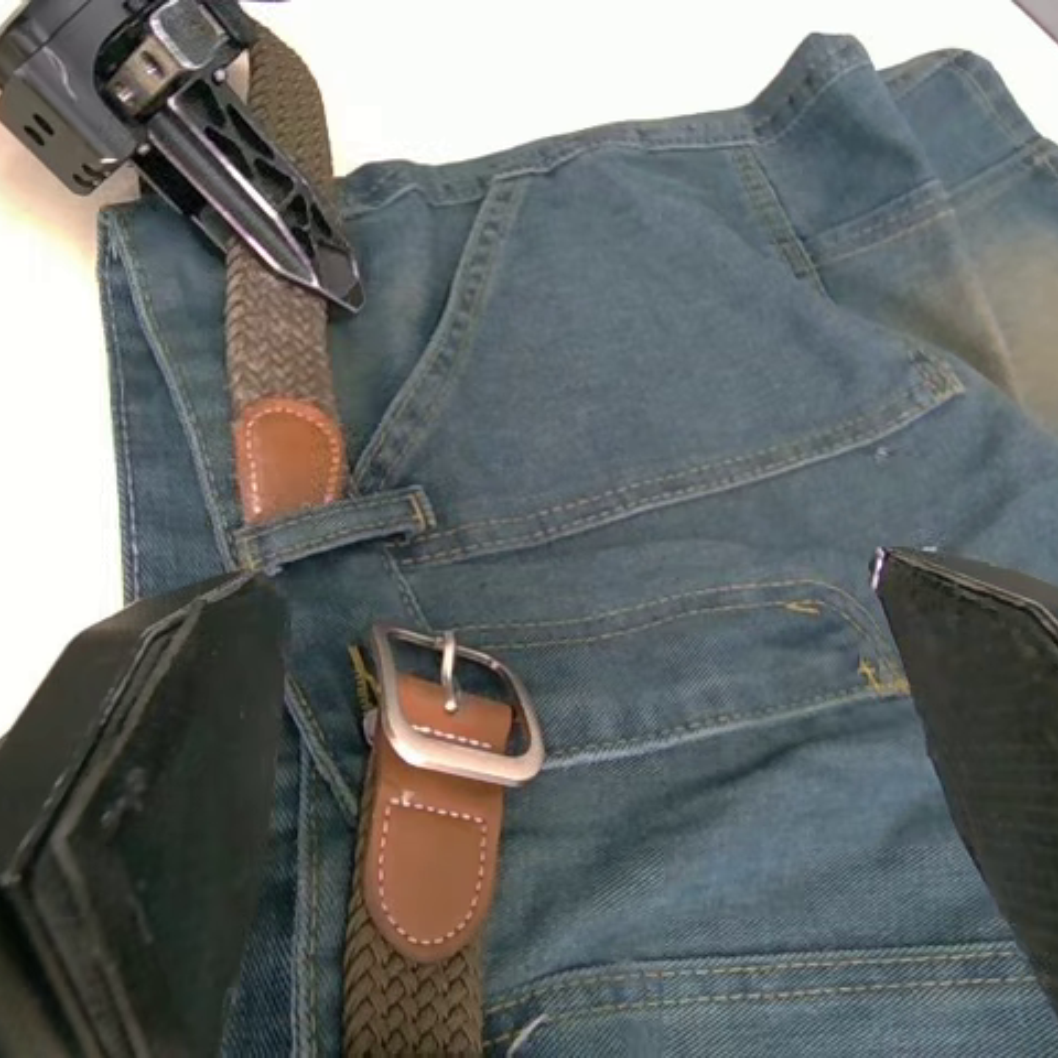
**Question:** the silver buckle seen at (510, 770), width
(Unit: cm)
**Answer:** The silver buckle seen at (510, 770) has a width of 3.5 cm.

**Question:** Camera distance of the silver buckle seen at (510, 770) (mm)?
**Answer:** The silver buckle seen at (510, 770) lies at roughly 181 mm from the camera.

